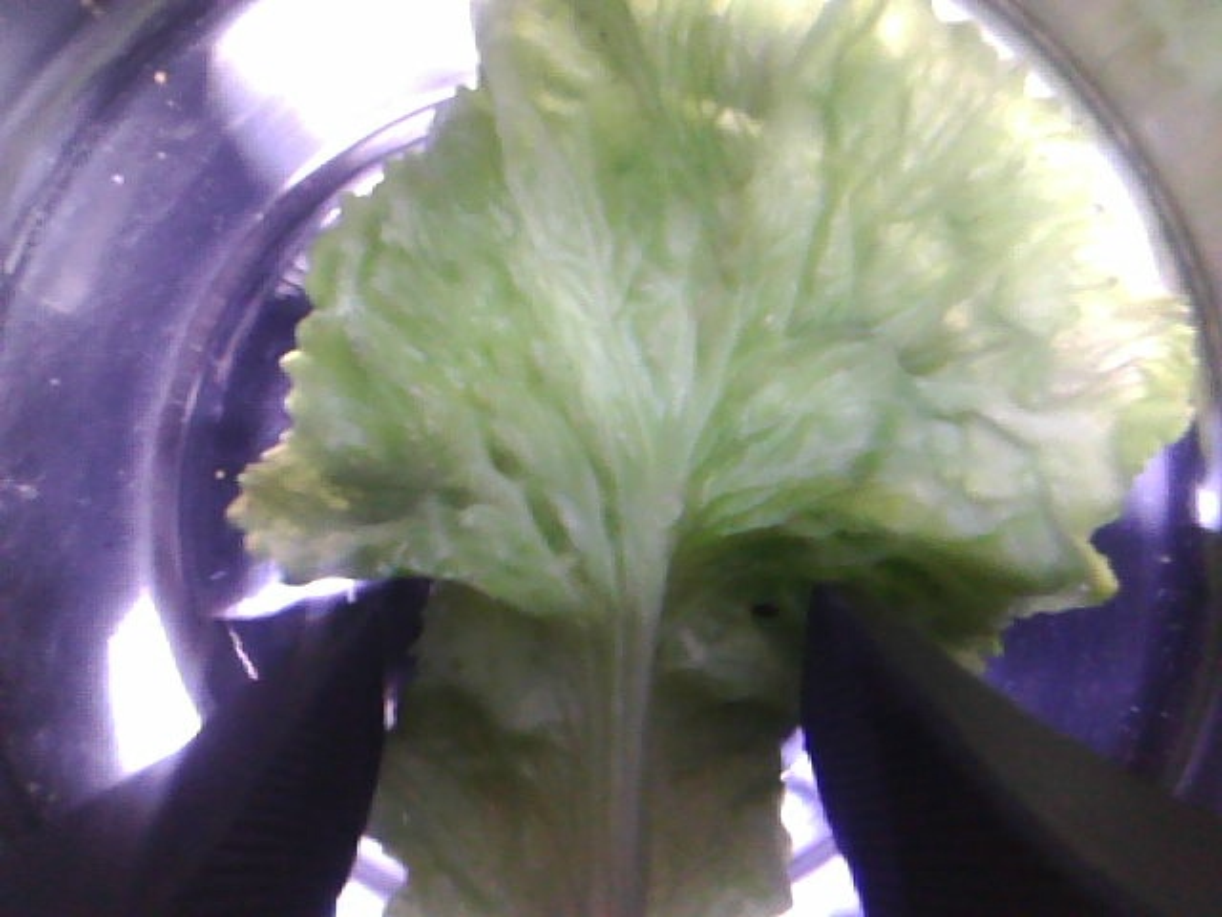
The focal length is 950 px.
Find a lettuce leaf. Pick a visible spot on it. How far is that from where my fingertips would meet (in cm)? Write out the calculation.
Where the fingertips would meet: pixel (590, 658), depth ~ 12.0 cm
Lettuce leaf: pixel (736, 304), depth ~ 10.9 cm
Forward = object depth - fingertip depth = 10.9 - 12.0 = -1.1 cm
Right of the fingertips ~ 1.7 cm
Down from the fingertips ~ -4.3 cm
Total distance = sqrt(forward**2 + right**2 + down**2) = sqrt((-1.1)**2 + 1.7**2 + (-4.3)**2) = 4.8 cm
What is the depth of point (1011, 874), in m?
0.070
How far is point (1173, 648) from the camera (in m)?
0.136
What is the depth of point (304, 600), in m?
0.149
